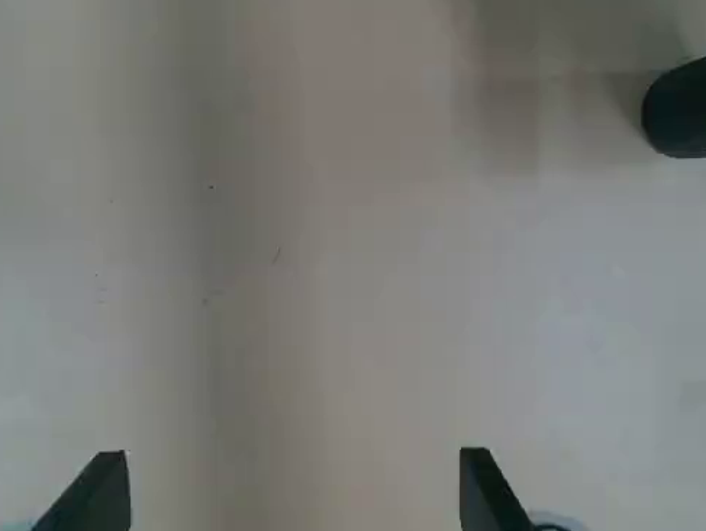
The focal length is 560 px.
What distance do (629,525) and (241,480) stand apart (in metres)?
0.44

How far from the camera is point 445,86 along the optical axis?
1.931 feet

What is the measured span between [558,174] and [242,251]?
34.7cm

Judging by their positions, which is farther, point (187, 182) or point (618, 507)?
point (618, 507)

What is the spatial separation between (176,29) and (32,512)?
1.802 feet

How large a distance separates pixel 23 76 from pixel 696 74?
66.3 cm

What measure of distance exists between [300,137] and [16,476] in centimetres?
48.6

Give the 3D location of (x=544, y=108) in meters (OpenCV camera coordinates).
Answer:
(0.202, -0.167, 0.597)

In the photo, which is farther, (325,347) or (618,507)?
(618,507)

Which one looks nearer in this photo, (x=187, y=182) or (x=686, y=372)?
(x=187, y=182)

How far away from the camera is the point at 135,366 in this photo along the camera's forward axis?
0.60 metres

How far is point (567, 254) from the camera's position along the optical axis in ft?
2.02

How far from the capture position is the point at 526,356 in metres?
0.63

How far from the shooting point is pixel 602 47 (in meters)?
0.59

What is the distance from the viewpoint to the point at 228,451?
61.6 centimetres

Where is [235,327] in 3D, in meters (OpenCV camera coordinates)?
(-0.127, 0.066, 0.603)

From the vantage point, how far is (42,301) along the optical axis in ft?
1.93

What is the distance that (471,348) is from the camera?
62.1 cm

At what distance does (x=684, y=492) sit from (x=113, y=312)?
0.67 meters

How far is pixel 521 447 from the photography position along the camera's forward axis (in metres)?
0.64

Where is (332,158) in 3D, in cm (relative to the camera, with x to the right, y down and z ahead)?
(-2.2, -11.2, 58.9)
